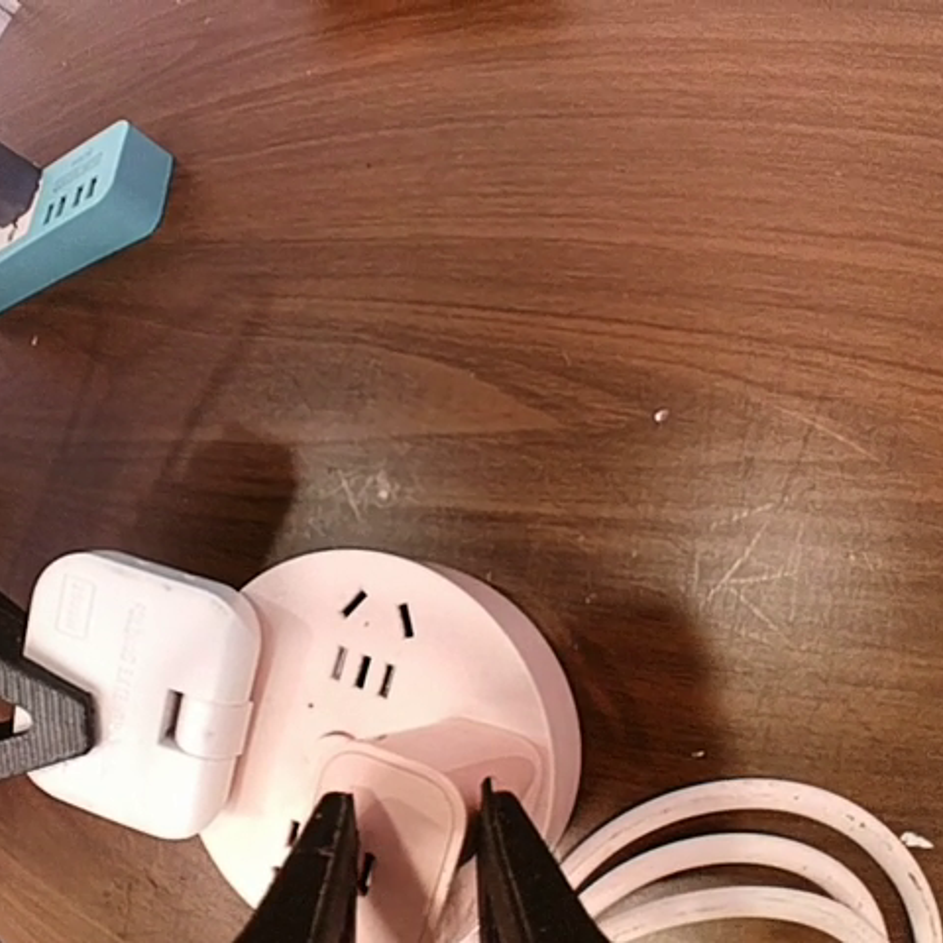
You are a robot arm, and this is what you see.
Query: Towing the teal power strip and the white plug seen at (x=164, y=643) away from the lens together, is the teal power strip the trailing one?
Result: No
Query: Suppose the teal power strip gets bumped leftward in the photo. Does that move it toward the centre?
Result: No
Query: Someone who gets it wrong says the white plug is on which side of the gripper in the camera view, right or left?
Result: Right
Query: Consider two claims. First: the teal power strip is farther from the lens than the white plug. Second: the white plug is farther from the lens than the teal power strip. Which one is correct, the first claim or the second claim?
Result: The first claim
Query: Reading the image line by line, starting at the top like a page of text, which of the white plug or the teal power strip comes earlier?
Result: The teal power strip
